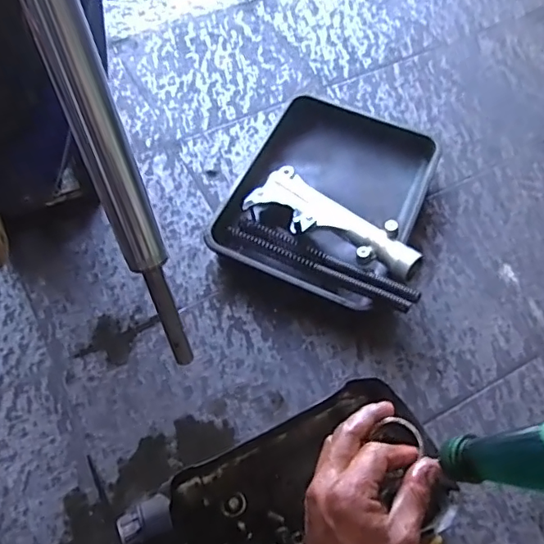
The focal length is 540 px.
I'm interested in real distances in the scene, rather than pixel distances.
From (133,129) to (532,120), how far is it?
0.711 m

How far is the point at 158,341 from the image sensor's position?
0.741 m

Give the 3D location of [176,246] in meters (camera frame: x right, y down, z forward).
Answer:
(-0.144, -0.039, 0.819)

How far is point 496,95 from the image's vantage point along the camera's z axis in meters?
1.009

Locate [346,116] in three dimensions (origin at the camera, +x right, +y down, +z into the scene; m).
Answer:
(0.129, -0.270, 0.943)

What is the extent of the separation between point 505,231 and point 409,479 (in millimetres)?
581

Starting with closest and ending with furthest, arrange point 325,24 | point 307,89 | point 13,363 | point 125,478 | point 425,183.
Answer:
point 125,478
point 13,363
point 425,183
point 307,89
point 325,24

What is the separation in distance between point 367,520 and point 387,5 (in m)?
1.083

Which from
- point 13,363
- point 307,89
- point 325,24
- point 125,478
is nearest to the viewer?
point 125,478

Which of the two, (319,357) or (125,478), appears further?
(319,357)

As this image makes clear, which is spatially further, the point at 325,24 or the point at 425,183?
the point at 325,24

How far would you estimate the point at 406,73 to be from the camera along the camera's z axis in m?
1.035

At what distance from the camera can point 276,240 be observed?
81.7cm

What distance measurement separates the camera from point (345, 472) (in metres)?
0.378

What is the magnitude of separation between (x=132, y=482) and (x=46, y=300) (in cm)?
28.5

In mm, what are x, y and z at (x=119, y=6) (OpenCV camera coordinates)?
(-311, -542, 1103)

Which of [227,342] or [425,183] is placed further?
[425,183]

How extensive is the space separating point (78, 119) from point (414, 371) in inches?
23.01

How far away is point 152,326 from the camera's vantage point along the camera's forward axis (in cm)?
75.1

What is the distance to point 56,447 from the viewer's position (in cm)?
66.1

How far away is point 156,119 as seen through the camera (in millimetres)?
948

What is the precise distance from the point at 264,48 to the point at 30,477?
33.00 inches

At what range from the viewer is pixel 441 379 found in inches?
28.64
